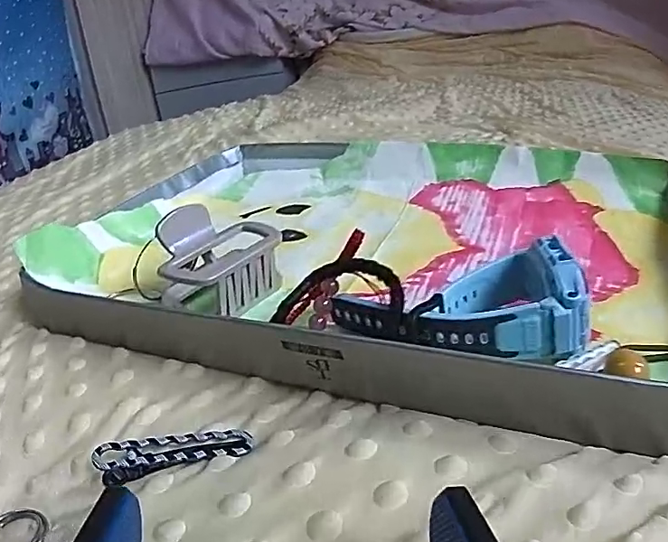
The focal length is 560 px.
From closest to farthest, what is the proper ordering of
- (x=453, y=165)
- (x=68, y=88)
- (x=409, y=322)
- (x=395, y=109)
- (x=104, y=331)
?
(x=409, y=322), (x=104, y=331), (x=453, y=165), (x=395, y=109), (x=68, y=88)

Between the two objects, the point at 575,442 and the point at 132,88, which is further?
the point at 132,88

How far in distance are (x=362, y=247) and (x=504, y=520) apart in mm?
205

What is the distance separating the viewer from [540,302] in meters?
0.208

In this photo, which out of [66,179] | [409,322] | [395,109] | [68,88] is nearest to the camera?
[409,322]

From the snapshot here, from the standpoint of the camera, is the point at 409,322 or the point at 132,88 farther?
the point at 132,88

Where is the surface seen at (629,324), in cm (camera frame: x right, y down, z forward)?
(14.0, 2.1, 23.6)

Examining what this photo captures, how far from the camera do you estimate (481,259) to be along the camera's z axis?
0.307m

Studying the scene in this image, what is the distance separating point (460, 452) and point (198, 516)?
3.41 inches

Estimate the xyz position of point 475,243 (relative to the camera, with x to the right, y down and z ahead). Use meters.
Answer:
(0.085, -0.018, 0.326)

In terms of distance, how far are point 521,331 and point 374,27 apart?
1277mm

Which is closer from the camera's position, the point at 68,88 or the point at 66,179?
the point at 66,179

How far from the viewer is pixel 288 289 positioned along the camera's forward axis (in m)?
0.286

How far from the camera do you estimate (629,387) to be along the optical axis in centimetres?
15.4

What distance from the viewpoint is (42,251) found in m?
0.282

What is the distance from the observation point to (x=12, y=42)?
3.258 ft

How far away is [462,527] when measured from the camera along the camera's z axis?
96 millimetres

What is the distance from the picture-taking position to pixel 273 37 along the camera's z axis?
4.434 ft

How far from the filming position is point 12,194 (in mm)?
541

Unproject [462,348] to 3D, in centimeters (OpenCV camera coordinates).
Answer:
(5.0, 2.9, 20.9)

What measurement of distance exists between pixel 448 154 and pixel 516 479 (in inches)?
11.18

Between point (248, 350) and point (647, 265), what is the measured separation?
23.3cm

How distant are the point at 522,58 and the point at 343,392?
107.5 cm
